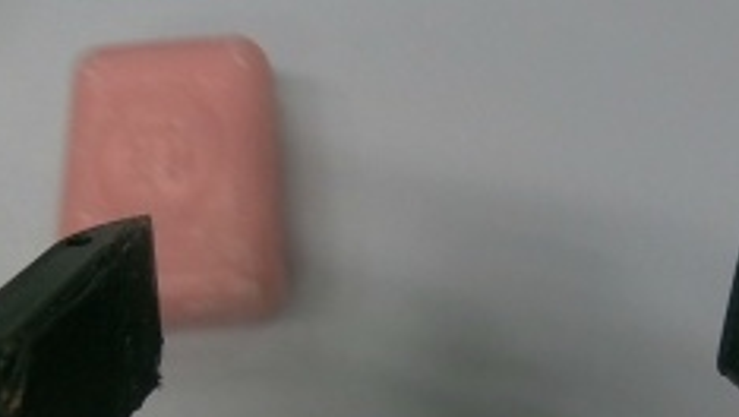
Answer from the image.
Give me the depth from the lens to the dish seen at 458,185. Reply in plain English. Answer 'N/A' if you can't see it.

N/A

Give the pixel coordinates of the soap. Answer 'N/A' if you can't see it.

178,169

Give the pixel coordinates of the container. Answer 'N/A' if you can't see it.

N/A

